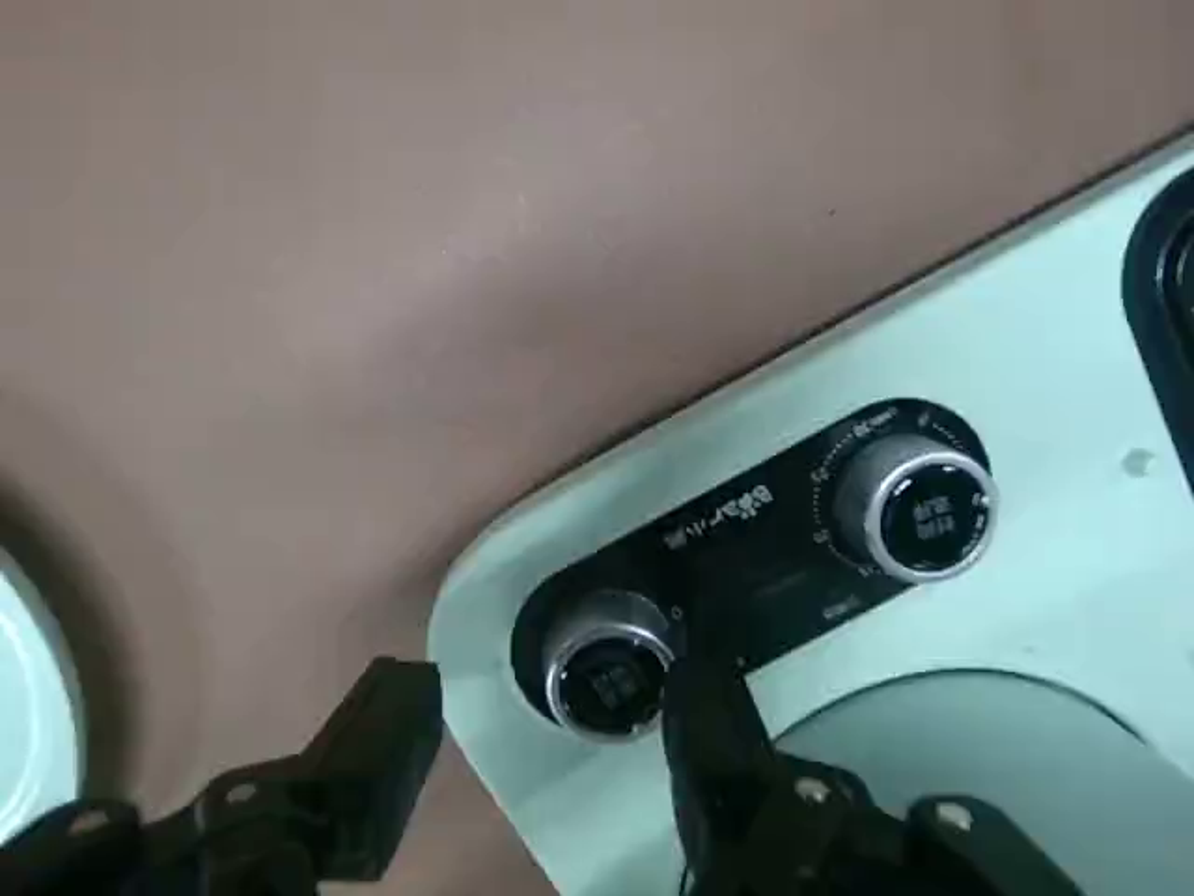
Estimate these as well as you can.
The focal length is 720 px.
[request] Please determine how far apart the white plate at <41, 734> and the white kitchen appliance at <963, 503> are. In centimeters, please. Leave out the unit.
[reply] 28.1
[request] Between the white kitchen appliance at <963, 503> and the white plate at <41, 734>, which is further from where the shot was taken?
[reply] white plate
